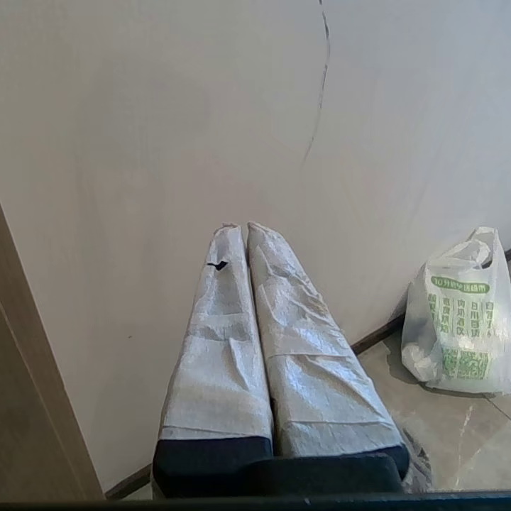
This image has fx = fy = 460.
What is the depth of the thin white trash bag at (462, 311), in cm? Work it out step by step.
True size ≈ 32.6 cm
Opposite edges: (462, 243), (462, 391)
Size in the image = 391 - 243 = 148 px
Distance = focal length · true size / size in the image = 460 · 32.6 / 148 = 101.3 cm
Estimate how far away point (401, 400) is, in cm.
101.6
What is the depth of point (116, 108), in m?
0.38
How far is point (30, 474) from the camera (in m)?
0.34
